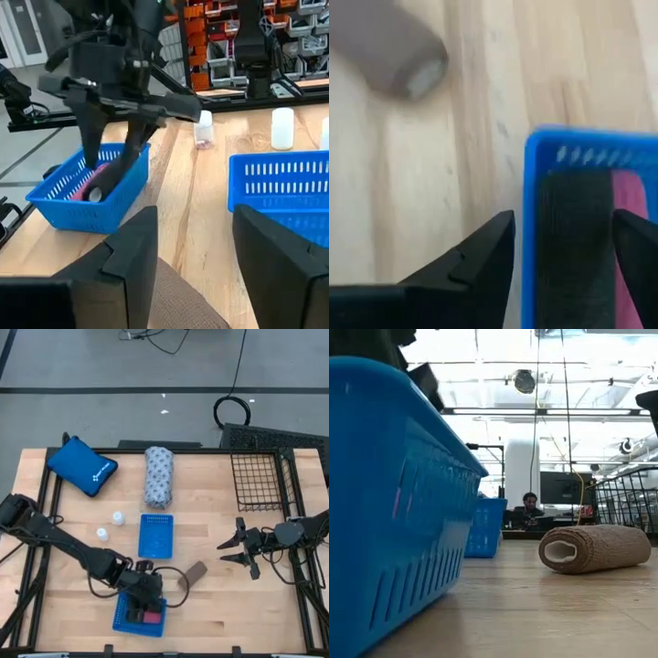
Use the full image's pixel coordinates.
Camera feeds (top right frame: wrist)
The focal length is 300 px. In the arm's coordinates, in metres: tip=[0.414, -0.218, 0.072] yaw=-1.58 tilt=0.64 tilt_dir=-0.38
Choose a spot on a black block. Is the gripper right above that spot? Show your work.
Black block: at (573, 247)
Spot straight below the gripper: (554, 221)
Error right in the picture ≈ 0.007 m
Error up in the picture ≈ -0.011 m
Picture right, in the arm's axes = (cos(yaw), sin(yaw)) = (cos(-1.58), sin(-1.58)) = (-0.009, -1.000)
Picture up, in the arm's axes = (-sin(yaw), cos(yaw)) = (1.000, -0.009)
Move = error right * picture right + error up * picture up = 0.007 * (-0.009, -1.000) + (-0.011) * (1.000, -0.009) = (-0.011, -0.007) m
New position = tip + move = (0.414, -0.218) + (-0.011, -0.007) = (0.403, -0.225) m
Length of the move = sqrt((-0.011)^2 + (-0.007)^2) = 0.013 m
Lined up (within 0.02 m)? 0.013 < 0.02, so yes
